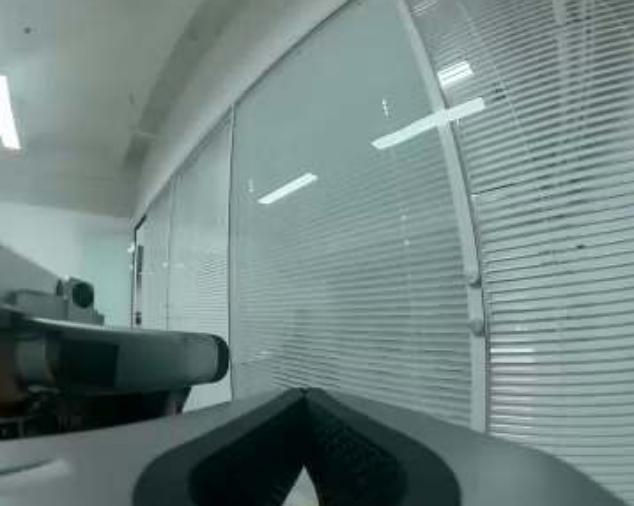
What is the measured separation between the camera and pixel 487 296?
45.3 cm

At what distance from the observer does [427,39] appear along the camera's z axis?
558 millimetres

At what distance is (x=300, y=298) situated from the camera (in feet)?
2.697

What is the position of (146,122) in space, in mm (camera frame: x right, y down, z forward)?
(-1875, -1463, 2510)

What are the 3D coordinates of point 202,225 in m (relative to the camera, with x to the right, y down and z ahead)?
(-0.636, -0.158, 1.418)

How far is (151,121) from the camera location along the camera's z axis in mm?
2502

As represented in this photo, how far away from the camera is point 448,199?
536 millimetres

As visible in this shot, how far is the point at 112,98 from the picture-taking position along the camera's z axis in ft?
6.805

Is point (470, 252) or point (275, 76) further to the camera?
point (275, 76)

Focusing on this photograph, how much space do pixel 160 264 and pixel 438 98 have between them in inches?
83.45

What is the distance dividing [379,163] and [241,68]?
120.9 cm

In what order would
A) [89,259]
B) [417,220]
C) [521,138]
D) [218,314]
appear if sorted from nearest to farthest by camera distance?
[521,138] → [417,220] → [218,314] → [89,259]

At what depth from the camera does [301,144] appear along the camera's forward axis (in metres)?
0.892

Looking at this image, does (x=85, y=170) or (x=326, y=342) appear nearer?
(x=326, y=342)

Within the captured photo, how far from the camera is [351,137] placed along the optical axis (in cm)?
74.3

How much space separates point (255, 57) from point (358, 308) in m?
1.380

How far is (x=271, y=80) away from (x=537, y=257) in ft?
3.911

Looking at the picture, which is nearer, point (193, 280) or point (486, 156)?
point (486, 156)

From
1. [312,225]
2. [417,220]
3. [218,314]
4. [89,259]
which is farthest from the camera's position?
[89,259]

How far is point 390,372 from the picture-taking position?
589mm

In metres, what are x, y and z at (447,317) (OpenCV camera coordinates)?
(0.274, 0.134, 0.519)

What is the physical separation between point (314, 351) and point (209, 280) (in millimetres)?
768

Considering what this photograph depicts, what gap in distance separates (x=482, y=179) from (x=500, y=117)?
0.447 ft
